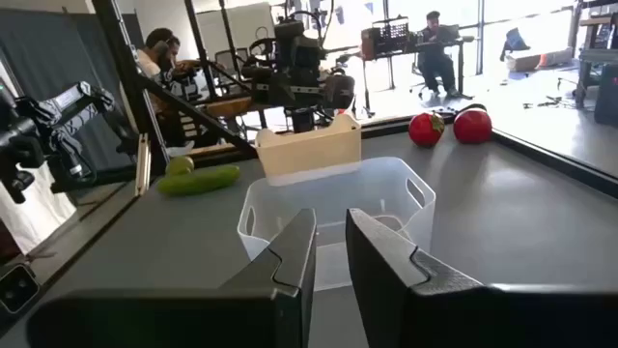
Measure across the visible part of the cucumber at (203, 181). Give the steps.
True size ≈ 15.9 cm
Endpoints: (158, 189), (238, 175)
Size in pixels = sqrt((238 - 158)^2 + (189 - 175)^2) = 81 px
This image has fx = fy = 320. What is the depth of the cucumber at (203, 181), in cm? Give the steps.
Distance = focal length * true size / size in pixels = 320 * 15.9 / 81 = 62.8 cm
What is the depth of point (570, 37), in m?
3.457
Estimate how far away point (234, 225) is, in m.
0.473
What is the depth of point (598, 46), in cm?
267.3
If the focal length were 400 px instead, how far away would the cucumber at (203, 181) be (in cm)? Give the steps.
Distance = focal length * true size / size in pixels = 400 * 15.9 / 81 = 78.5 cm
